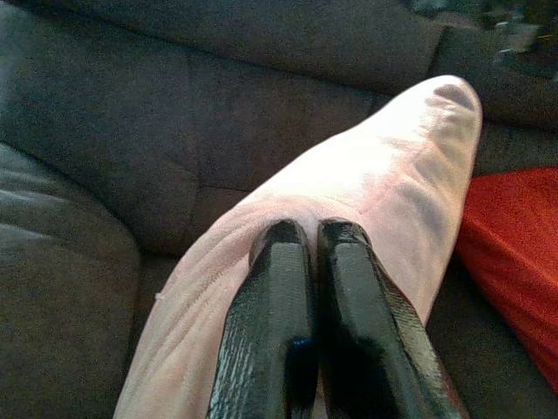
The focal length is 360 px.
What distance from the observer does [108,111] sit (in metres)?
0.457

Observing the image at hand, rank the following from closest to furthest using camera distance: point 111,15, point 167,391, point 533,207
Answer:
point 167,391, point 111,15, point 533,207

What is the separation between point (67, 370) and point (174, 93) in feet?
1.134

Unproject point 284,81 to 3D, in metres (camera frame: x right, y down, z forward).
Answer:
(0.002, -0.185, 0.532)

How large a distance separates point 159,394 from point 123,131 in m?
0.439

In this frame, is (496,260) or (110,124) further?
(496,260)

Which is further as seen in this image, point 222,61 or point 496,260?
point 496,260

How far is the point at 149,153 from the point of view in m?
0.486

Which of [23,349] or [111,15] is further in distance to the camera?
[111,15]

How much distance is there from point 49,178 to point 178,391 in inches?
18.29

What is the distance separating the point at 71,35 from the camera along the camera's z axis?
1.435 ft

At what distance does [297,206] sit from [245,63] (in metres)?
0.456

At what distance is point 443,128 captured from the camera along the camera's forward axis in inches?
12.13

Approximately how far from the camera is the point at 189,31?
47.0cm

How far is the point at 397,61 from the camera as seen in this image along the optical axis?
1.844 feet

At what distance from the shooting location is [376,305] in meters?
0.061

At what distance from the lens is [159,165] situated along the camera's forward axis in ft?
1.628

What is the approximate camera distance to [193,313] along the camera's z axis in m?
0.111

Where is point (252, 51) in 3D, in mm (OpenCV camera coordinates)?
(-43, -218, 501)

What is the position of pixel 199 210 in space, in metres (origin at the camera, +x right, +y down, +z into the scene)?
(-0.128, 0.008, 0.542)

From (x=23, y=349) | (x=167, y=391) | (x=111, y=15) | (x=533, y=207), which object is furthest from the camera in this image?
(x=533, y=207)

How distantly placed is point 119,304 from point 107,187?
0.162m

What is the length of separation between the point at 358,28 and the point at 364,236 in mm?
510
